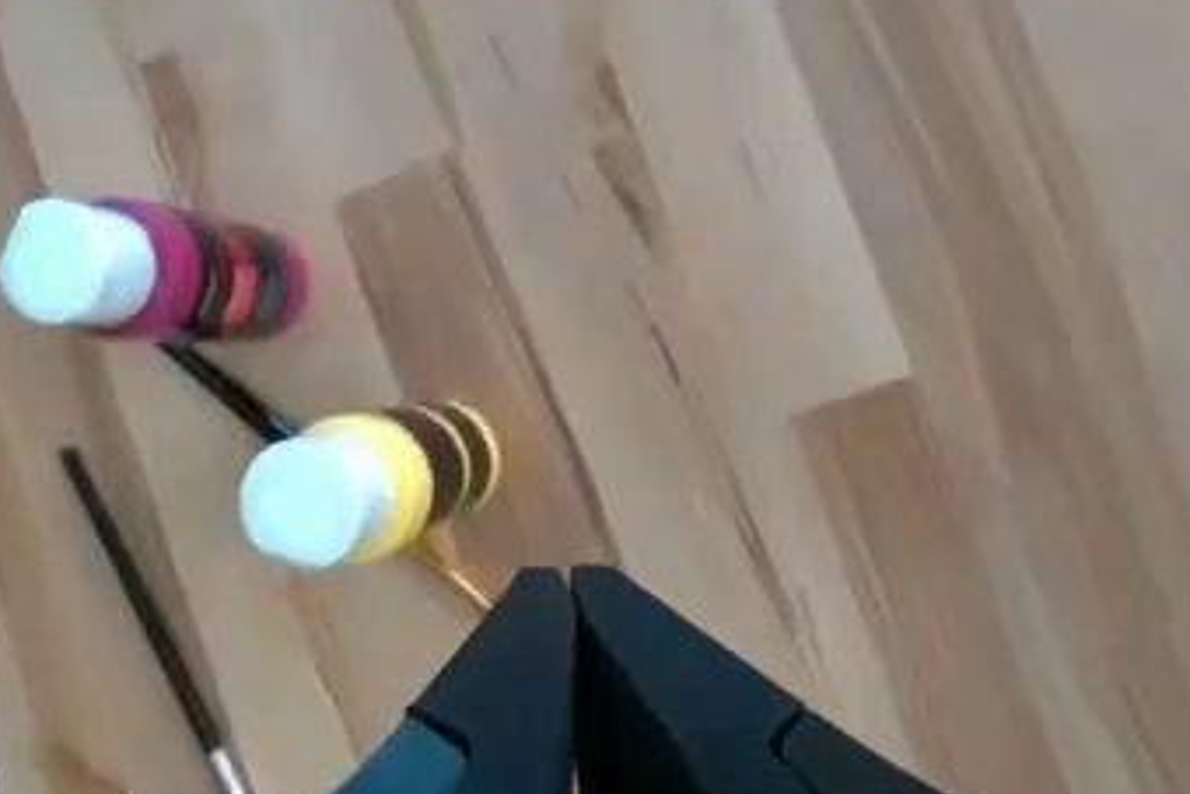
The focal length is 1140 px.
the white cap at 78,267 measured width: 0.032 metres
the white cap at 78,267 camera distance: 0.241 metres
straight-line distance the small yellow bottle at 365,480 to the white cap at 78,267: 0.077 metres
